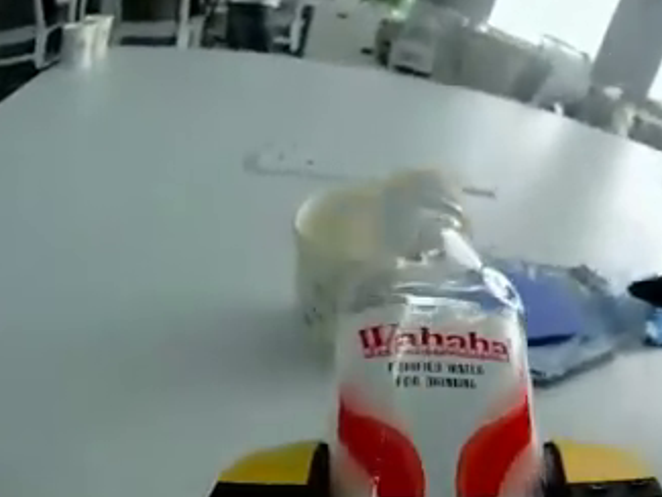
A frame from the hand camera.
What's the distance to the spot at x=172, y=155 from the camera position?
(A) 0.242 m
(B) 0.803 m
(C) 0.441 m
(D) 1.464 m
(C)
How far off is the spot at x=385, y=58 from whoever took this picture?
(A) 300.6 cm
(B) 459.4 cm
(A)
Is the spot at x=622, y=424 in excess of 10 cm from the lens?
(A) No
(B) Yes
(B)
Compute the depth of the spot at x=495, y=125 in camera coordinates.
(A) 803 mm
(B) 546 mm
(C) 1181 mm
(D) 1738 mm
(A)
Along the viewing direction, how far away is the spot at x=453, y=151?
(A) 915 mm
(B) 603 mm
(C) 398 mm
(B)
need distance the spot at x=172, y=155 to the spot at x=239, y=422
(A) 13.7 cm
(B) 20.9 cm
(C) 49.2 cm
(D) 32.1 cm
(D)
